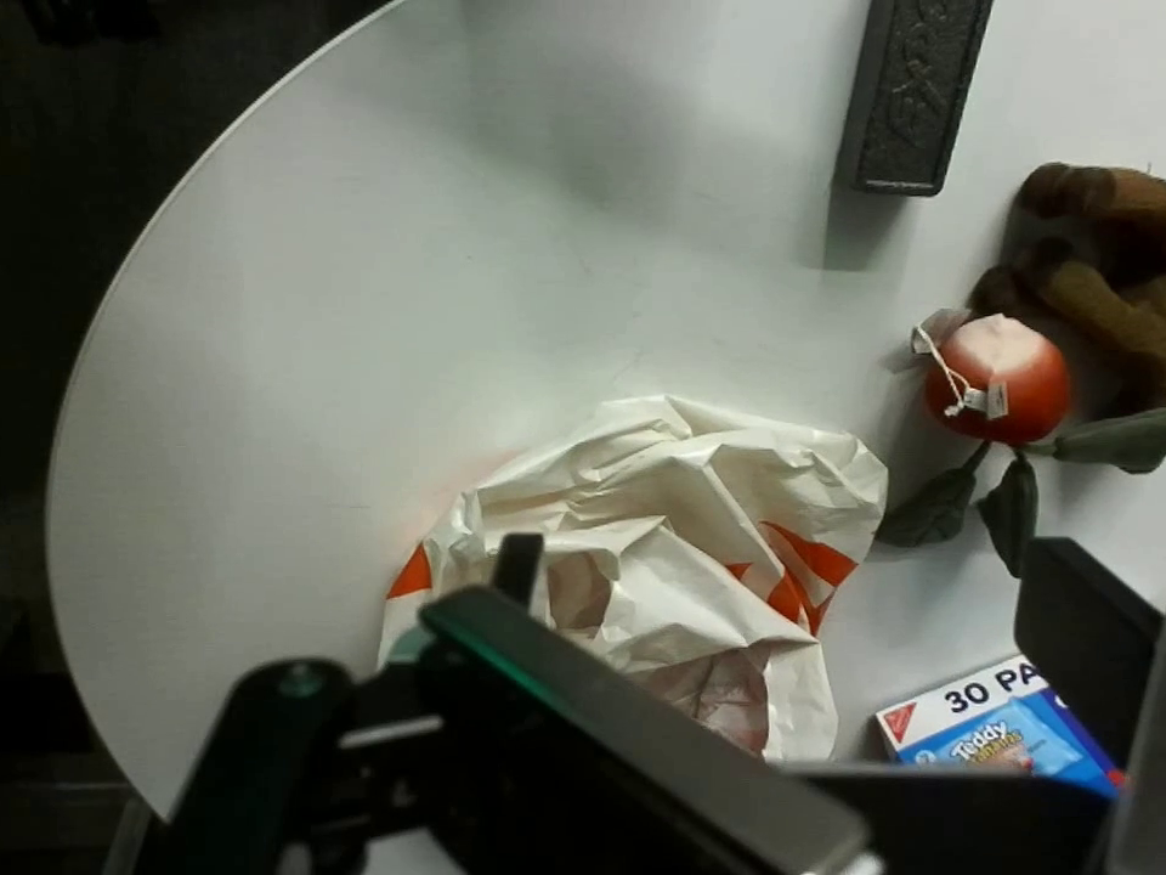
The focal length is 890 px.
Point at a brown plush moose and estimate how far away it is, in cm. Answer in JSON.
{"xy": [1154, 261], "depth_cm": 51.7}
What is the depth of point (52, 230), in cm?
131.0
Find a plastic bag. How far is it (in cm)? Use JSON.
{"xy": [686, 480], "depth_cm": 53.6}
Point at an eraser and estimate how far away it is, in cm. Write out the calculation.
Pixel: (917, 103)
Endpoints: (855, 81), (964, 104)
Apparent size = √((964 − 855)² + (104 − 81)²) = 111 px
Real size ≈ 5.8 cm
Distance from the camera = focal length × real size ÷ apparent size = 890 × 5.8 ÷ 111 = 46.5 cm
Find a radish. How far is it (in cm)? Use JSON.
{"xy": [1020, 387], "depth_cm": 50.2}
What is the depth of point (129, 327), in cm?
48.5
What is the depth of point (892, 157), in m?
0.48
